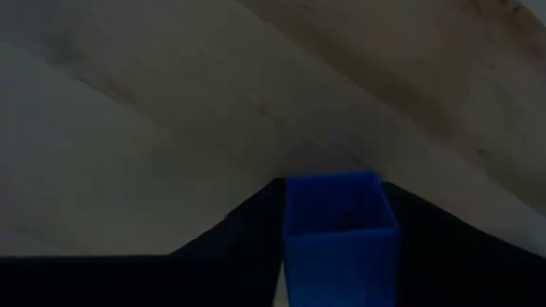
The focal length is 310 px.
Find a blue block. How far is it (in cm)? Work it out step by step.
Location: (351, 242)
Edge pixels: (283, 239), (398, 239)
Apparent span = 398 - 283 = 115 px
Real span ≈ 2.9 cm
Depth = focal length × real span / apparent span = 310 × 2.9 / 115 = 7.8 cm
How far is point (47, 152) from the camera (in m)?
0.10
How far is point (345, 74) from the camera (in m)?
0.09
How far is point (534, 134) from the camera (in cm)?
10.2
